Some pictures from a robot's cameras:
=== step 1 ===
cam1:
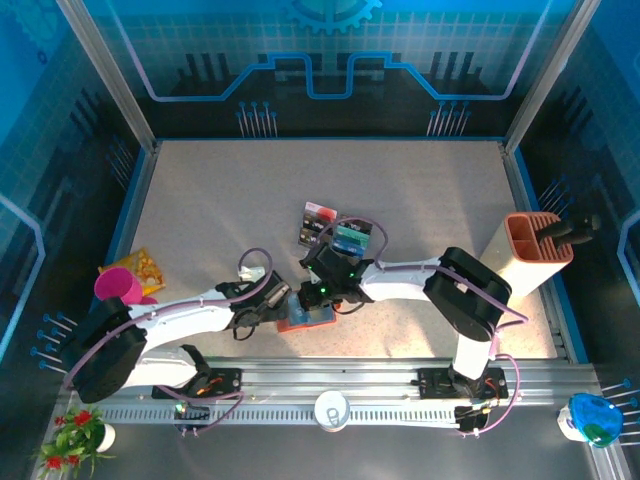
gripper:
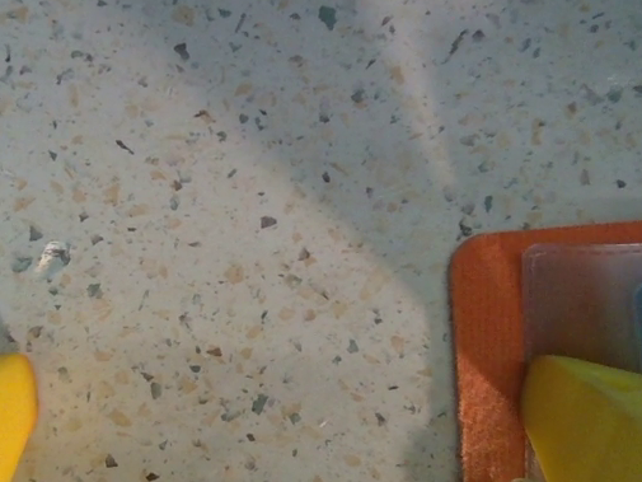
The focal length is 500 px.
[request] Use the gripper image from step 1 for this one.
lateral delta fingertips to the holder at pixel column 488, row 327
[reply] 40 millimeters to the right to line up with the holder at pixel column 488, row 327.
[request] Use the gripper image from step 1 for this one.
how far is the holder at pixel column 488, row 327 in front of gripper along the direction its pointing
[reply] 6 millimeters in the pointing direction.
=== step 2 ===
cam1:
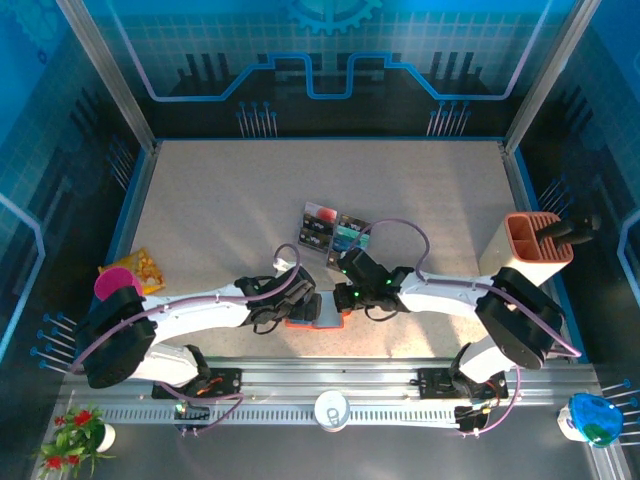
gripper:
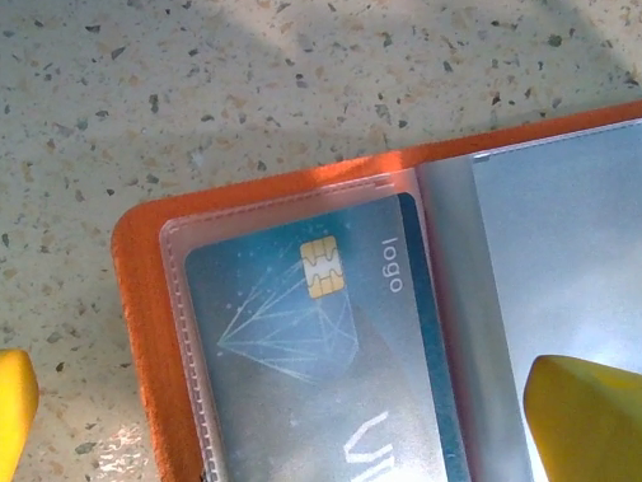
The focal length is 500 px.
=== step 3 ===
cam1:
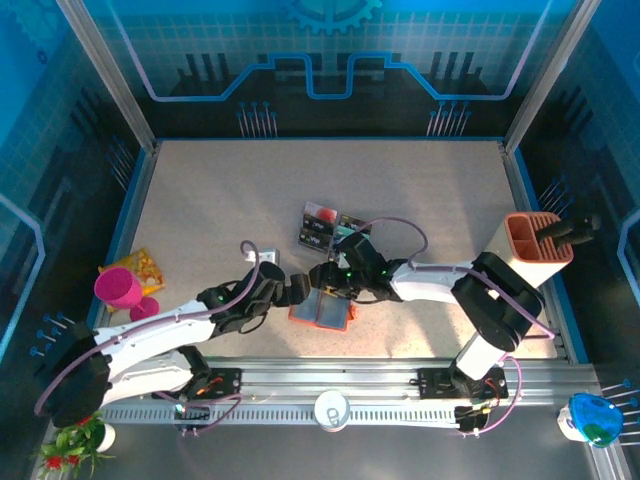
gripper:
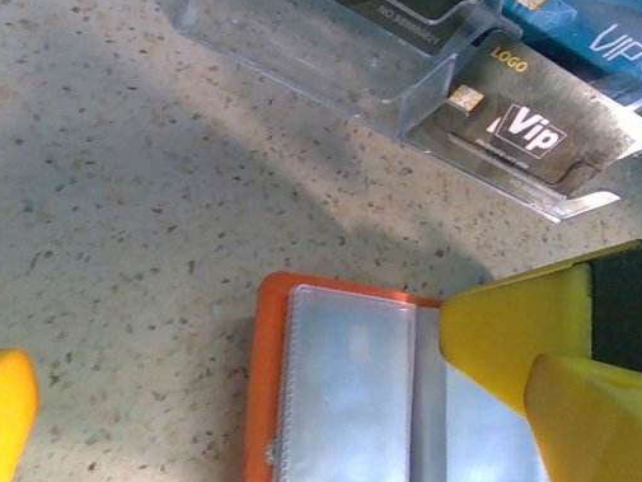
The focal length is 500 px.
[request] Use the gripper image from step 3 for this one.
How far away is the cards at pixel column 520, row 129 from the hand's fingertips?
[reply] 161 millimeters from the fingertips.
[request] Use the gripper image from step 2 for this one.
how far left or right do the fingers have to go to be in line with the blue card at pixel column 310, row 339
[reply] About 6 millimeters to the right.
